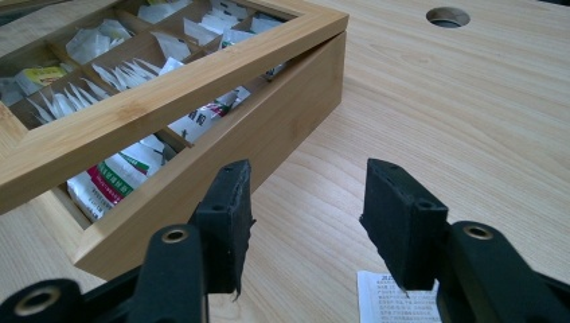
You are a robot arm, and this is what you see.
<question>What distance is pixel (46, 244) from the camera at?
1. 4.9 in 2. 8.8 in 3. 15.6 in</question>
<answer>2</answer>
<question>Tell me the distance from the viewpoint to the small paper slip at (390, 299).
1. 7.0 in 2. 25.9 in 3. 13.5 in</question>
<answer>1</answer>
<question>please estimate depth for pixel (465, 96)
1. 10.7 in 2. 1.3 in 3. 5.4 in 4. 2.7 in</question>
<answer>1</answer>
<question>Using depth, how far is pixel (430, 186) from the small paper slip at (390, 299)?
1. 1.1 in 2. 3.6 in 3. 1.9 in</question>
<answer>2</answer>
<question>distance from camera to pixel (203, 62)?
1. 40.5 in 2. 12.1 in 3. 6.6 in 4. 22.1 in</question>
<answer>3</answer>
